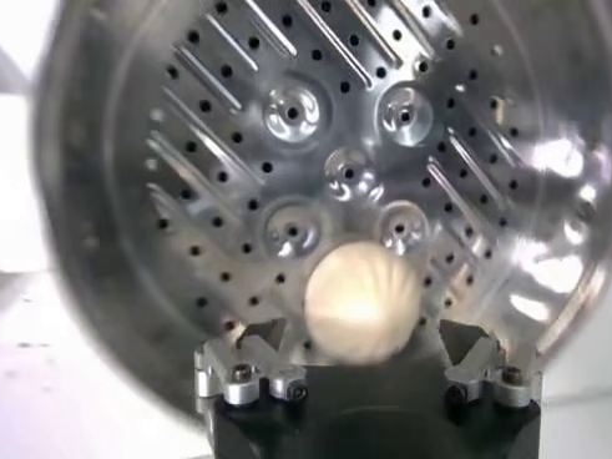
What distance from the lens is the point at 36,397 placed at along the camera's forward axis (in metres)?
0.43

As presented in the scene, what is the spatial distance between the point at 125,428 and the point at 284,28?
0.43 m

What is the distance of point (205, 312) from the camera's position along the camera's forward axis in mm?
277

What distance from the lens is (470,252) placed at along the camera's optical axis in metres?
0.29

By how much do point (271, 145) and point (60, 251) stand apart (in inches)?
4.95

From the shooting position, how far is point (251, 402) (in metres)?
0.14

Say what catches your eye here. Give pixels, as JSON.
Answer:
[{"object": "baozi", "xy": [362, 299]}]

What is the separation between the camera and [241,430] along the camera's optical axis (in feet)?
0.43

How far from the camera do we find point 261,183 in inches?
10.36

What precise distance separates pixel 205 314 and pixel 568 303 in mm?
232

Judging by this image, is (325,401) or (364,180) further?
(364,180)

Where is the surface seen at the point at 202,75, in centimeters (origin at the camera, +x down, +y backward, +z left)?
(-8.9, -24.3, 5.9)

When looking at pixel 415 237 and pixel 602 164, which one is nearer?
pixel 602 164

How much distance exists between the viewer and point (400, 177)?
0.896 feet

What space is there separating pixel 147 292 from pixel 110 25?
0.486ft

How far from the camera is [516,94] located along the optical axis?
26.3cm

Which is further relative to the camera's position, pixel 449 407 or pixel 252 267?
pixel 252 267

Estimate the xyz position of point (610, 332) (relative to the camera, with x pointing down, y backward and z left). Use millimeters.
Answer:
(139, -510, -410)
